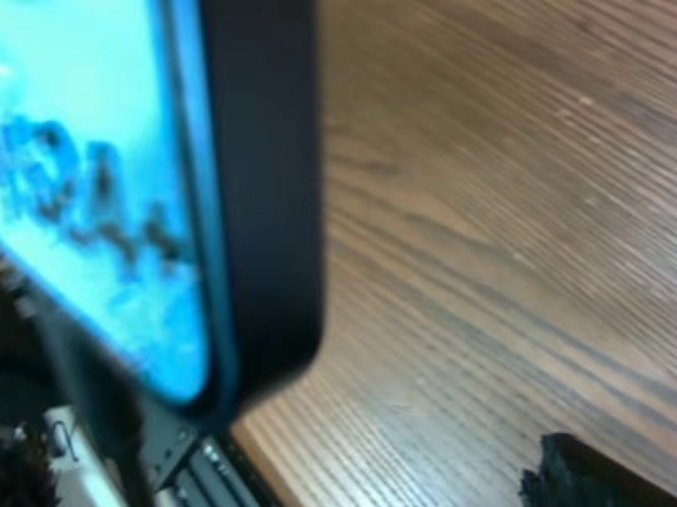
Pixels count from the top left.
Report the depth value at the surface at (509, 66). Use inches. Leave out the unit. 11.3
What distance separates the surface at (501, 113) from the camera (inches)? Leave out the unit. 11.3
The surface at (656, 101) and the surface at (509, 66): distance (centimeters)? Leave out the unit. 7.1
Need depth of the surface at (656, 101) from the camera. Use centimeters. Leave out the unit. 25.2
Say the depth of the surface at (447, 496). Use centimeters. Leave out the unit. 28.3
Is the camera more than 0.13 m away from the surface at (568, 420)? yes
